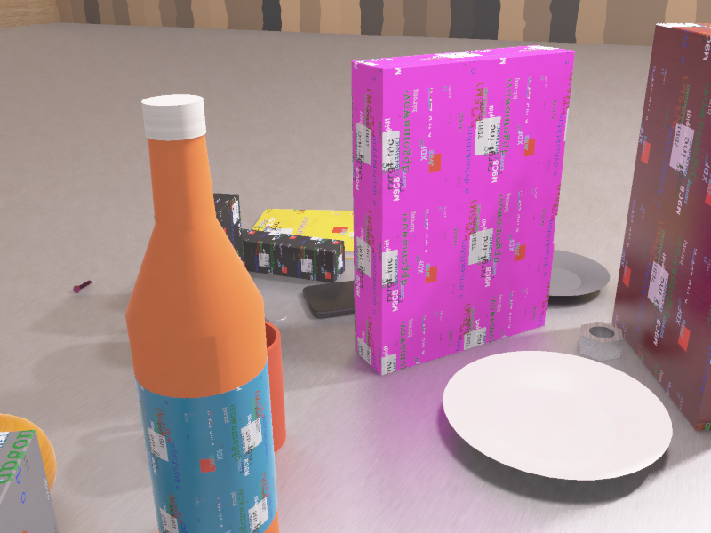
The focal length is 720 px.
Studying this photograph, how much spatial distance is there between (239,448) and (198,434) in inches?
1.04

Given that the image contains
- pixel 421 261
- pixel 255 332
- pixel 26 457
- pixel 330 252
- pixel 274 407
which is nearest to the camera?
pixel 26 457

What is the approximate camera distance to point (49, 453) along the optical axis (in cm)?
50.2

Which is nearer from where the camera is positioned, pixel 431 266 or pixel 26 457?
pixel 26 457

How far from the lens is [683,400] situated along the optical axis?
2.025 ft

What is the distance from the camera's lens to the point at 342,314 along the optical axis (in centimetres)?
79.3

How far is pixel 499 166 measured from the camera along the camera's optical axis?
0.661 m

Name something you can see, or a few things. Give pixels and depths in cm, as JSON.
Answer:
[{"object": "bottle", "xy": [199, 346], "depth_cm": 37.3}, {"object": "plate", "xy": [557, 415], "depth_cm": 61.3}, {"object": "nut", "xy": [601, 341], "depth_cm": 69.5}, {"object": "box", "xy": [454, 198], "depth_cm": 64.8}]

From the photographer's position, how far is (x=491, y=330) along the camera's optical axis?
0.732 meters

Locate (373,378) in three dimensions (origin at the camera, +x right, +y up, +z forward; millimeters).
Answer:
(17, -106, 676)

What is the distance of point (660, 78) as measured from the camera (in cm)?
64.4

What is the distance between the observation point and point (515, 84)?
637 mm

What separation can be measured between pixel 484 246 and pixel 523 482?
9.17 inches

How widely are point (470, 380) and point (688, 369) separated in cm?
18.2

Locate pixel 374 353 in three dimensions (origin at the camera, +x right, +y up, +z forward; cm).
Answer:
(1.8, -8.3, 68.4)

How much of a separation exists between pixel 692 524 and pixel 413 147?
353 millimetres

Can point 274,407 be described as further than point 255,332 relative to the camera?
Yes

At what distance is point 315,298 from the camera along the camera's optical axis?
0.817m
